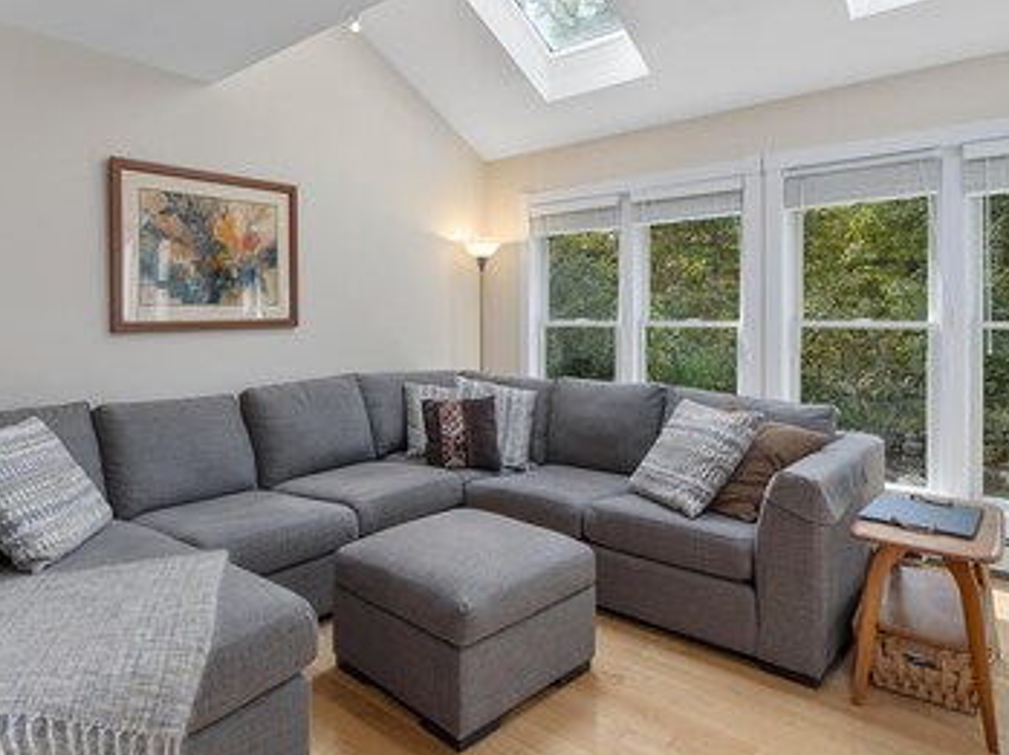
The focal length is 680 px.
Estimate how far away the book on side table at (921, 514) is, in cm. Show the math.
Edges: (866, 504), (981, 524)
Actual size ≈ 38.5 cm
Size in the image = √((981 − 866)² + (524 − 504)²) = 117 px
Distance from the camera = focal length × actual size / size in the image = 680 × 38.5 / 117 = 223.8 cm
